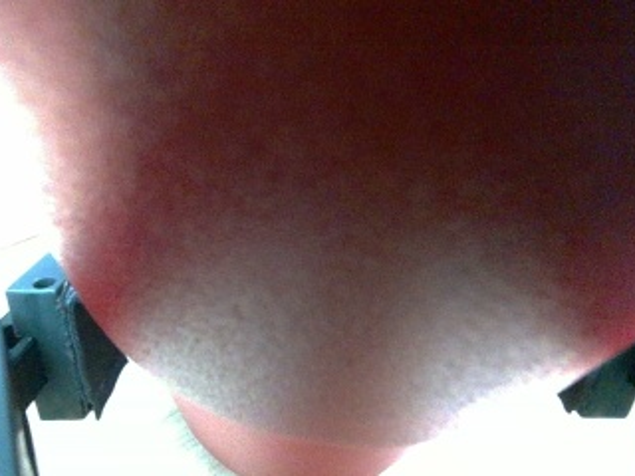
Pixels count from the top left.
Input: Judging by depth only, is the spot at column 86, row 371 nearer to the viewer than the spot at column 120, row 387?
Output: yes
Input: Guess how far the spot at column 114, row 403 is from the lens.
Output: 4.6 inches
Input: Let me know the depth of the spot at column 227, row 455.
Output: 3.9 inches
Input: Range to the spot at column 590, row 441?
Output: 5.0 inches
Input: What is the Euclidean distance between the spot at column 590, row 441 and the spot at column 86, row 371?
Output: 5.2 inches
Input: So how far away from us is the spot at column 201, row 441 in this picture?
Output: 4.3 inches
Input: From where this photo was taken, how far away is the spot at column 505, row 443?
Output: 4.8 inches
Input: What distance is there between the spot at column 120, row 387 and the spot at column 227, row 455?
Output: 1.7 inches
